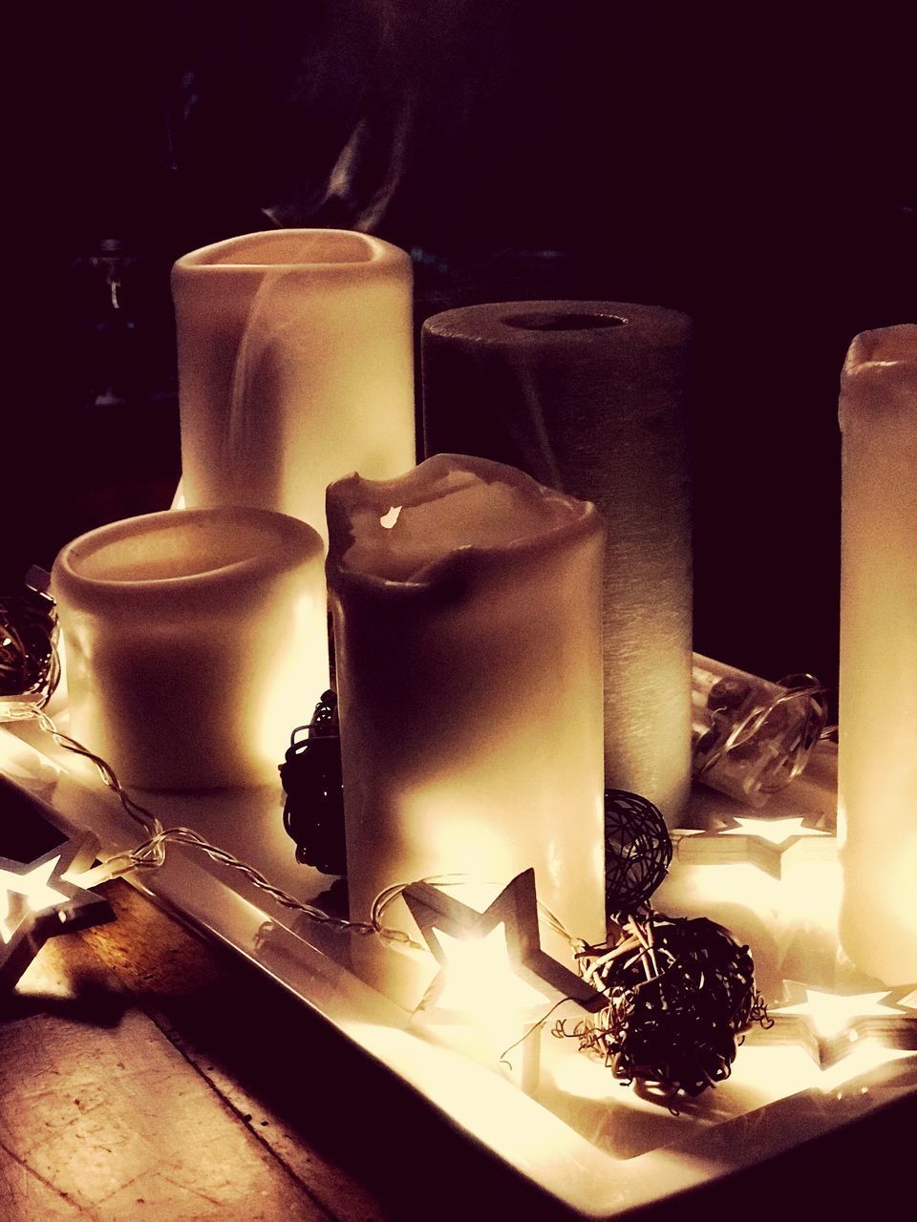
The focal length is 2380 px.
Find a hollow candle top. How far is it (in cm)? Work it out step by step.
Pixel: (193, 642)
Edge pixels: (149, 786), (235, 507)
Size in the image = √((235 - 149)² + (786 - 507)²) = 292 px
Actual size ≈ 8.8 cm
Distance = focal length × actual size / size in the image = 2380 × 8.8 / 292 = 71.7 cm
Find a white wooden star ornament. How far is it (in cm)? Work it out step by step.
Pixel: (487, 937)
Edge pixels: (404, 897), (604, 1000)
Size in the image = √((604 - 404)² + (1000 - 897)²) = 225 px
Actual size ≈ 5.3 cm
Distance = focal length × actual size / size in the image = 2380 × 5.3 / 225 = 56.1 cm
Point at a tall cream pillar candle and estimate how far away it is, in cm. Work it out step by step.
Pixel: (609, 459)
Edge pixels: (532, 302), (686, 801)
Size in the image = √((686 - 532)² + (801 - 302)²) = 522 px
Actual size ≈ 14.6 cm
Distance = focal length × actual size / size in the image = 2380 × 14.6 / 522 = 66.6 cm
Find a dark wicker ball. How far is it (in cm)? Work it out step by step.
Pixel: (675, 1006)
Edge pixels: (627, 1079), (726, 930)
Size in the image = √((726 - 627)² + (1079 - 930)²) = 179 px
Actual size ≈ 4.2 cm
Distance = focal length × actual size / size in the image = 2380 × 4.2 / 179 = 55.8 cm
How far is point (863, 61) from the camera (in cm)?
73.9
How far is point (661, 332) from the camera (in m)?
0.66
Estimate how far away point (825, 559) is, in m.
0.88
